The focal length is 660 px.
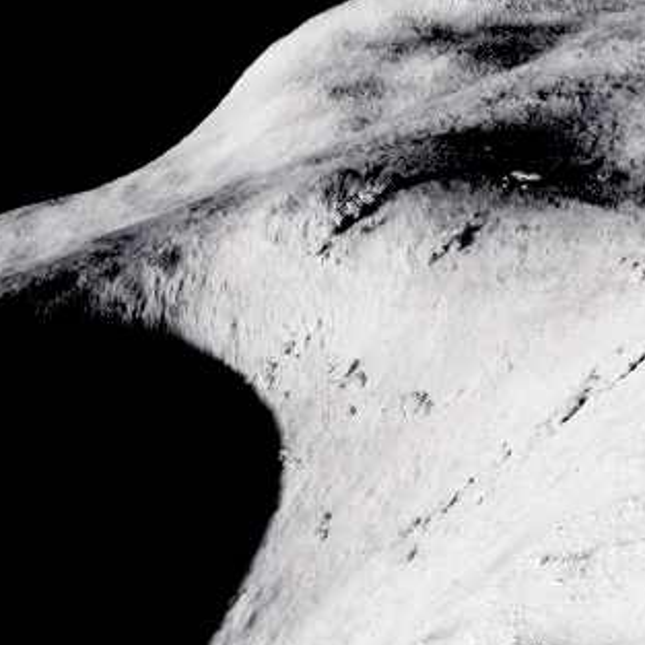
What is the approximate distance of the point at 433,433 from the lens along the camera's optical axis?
120ft

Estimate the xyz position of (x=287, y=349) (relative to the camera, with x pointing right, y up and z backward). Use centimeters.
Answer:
(-293, -275, -5960)

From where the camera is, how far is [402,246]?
59.5m

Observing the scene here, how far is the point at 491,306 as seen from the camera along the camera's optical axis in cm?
4562

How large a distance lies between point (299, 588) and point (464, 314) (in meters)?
24.4

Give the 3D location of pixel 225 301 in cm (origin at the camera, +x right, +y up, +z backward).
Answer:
(-927, 146, -6770)

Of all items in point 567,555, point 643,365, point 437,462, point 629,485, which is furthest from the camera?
point 437,462

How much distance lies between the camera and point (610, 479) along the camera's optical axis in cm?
596

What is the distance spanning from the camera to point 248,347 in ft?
207

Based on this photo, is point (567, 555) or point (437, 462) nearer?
point (567, 555)

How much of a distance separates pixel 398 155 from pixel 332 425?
124ft

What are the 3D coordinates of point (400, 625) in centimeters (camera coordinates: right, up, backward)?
(119, -464, -937)

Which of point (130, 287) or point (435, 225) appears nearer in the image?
point (435, 225)

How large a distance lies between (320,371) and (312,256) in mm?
13695

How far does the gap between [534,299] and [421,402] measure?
9734 millimetres

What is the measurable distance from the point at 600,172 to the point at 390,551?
153 ft

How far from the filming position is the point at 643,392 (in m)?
10.7

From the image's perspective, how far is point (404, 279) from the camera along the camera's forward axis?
56.1 m

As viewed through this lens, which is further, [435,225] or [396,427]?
[435,225]

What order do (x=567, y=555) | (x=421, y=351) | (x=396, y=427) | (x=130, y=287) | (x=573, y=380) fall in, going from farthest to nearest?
1. (x=130, y=287)
2. (x=421, y=351)
3. (x=396, y=427)
4. (x=573, y=380)
5. (x=567, y=555)

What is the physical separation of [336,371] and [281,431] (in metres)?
6.63

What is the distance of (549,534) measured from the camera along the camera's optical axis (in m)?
5.55

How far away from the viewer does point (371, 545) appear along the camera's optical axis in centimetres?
2872
